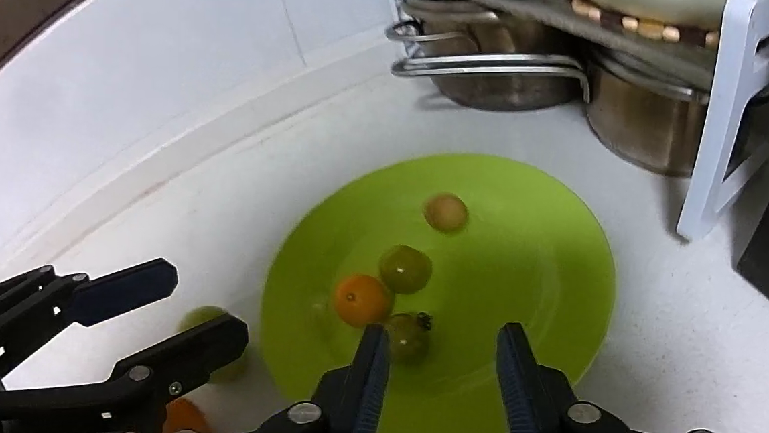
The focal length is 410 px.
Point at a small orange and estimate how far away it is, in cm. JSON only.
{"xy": [360, 299], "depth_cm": 23.1}
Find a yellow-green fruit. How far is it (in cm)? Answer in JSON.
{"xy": [404, 269], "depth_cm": 24.0}
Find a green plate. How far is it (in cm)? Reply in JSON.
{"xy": [531, 257], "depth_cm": 25.3}
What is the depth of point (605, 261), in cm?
22.5
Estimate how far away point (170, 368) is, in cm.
10.2
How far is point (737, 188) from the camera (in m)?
0.237
